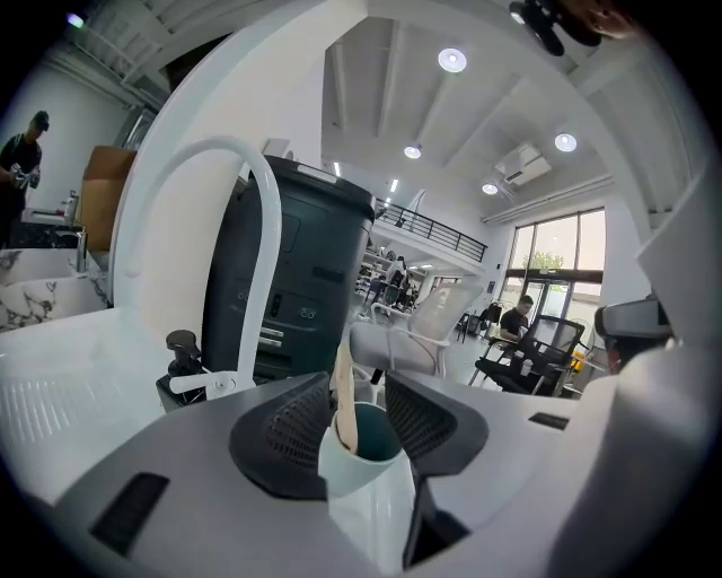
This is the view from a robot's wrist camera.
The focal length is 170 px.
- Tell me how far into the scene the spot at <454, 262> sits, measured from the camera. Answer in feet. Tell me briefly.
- Depth: 19.4 feet.
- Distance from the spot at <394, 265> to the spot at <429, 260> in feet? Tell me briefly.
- Somewhere around 9.2 feet.
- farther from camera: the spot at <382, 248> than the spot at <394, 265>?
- Yes
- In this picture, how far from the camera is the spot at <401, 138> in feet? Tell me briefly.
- Maybe 15.4 feet.
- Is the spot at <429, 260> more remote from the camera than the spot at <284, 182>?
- Yes
